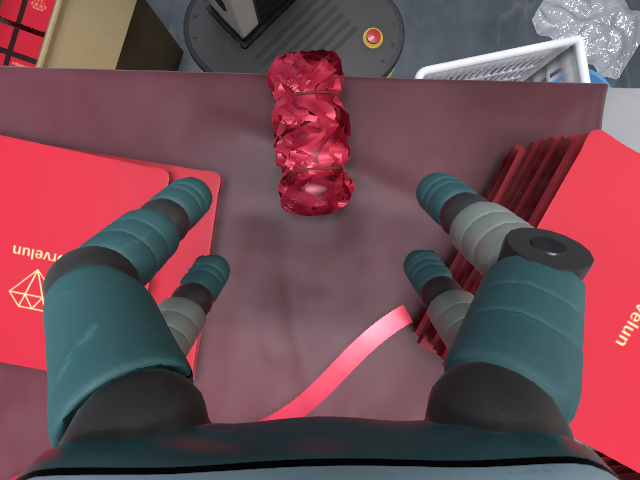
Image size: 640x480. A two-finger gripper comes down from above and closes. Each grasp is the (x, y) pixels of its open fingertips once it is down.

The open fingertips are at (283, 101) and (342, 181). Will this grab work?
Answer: No

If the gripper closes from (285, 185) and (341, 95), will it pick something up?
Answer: No

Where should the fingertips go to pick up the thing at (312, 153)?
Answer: [[260, 145], [365, 136]]

